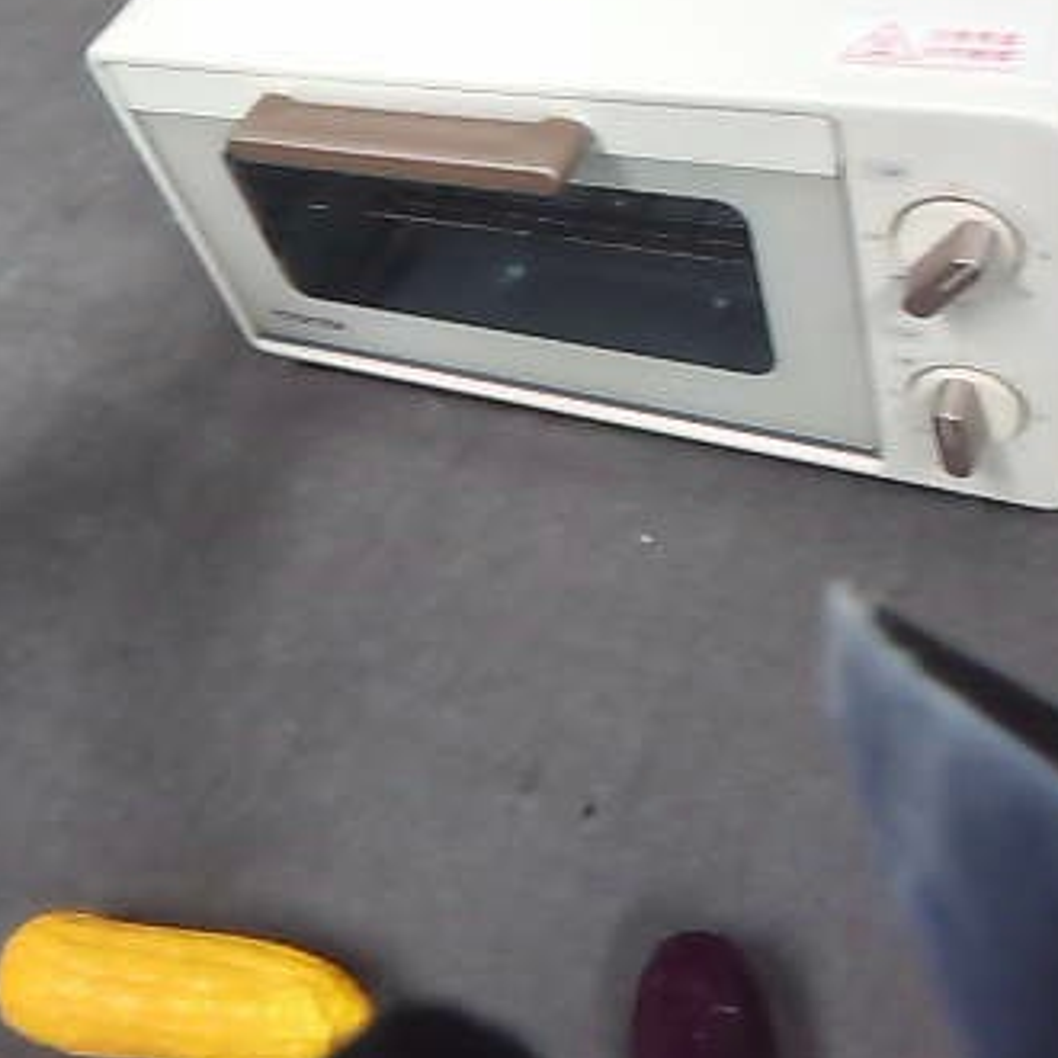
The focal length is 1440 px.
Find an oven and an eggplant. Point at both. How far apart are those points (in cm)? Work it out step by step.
Oven: pixel (674, 104), depth ~ 44.2 cm
Eggplant: pixel (706, 1033), depth ~ 41.5 cm
Difference across the image ~ 27.1 cm
Depth difference = 44.2 - 41.5 = 2.7 cm
Straight-line distance = sqrt(difference across the image**2 + depth difference**2) = sqrt(27.1**2 + 2.7**2) = 27.2 cm
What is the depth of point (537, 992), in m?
0.47
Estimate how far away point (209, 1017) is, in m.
0.46
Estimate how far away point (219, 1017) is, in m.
0.46
